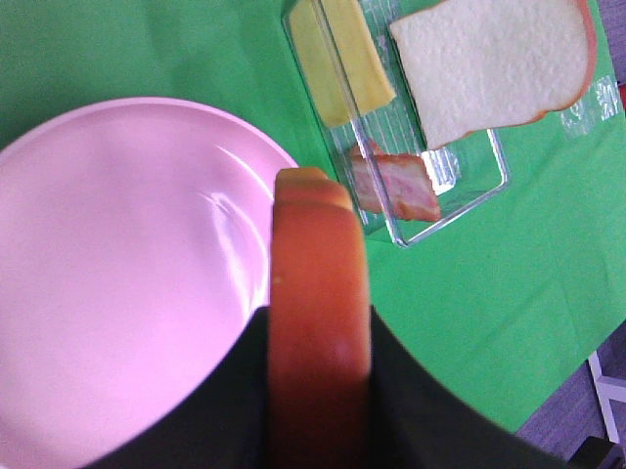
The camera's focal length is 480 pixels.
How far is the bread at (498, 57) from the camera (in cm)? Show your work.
Real span ≈ 13.4 cm
Endpoints: (408, 83), (593, 31)
Apparent span = √((593 - 408)² + (83 - 31)²) = 192 px
Depth = focal length · real span / apparent span = 480 · 13.4 / 192 = 33.5 cm
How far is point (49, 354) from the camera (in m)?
0.238
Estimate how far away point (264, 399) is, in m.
0.084
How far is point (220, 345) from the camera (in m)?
0.283
